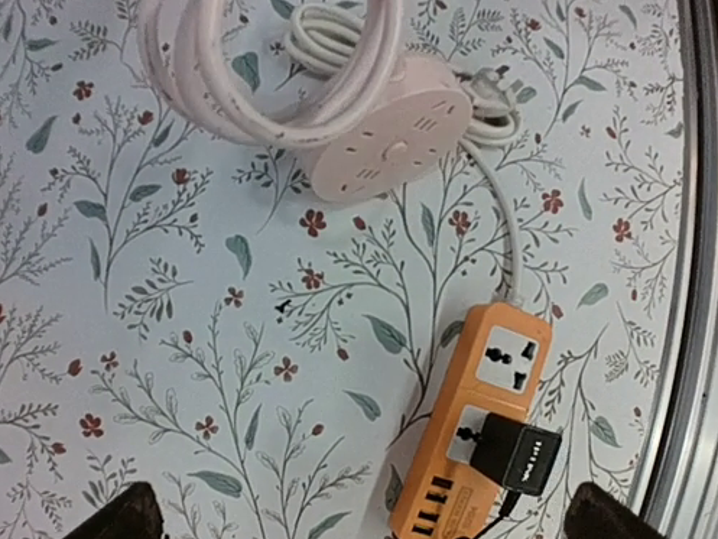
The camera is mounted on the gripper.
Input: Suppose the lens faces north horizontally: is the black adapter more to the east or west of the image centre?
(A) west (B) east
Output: (B)
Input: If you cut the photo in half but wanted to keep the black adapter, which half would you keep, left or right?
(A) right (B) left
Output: (A)
